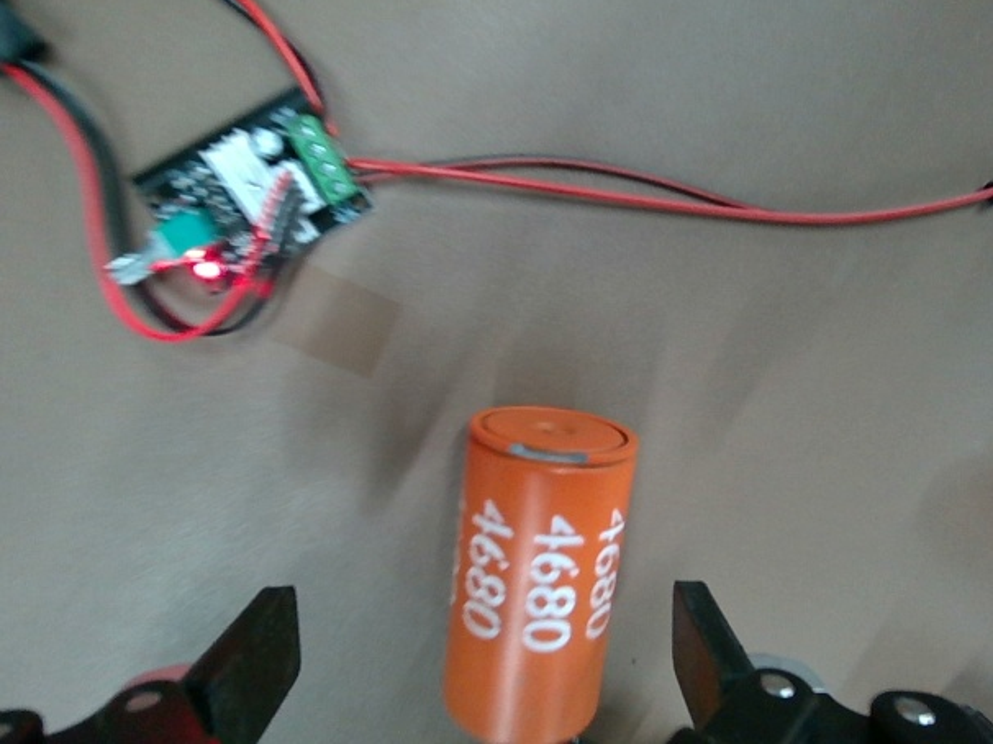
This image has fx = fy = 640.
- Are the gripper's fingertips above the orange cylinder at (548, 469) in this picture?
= no
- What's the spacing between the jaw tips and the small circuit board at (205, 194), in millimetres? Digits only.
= 126
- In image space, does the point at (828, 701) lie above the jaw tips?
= no
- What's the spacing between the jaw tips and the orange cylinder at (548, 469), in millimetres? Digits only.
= 41
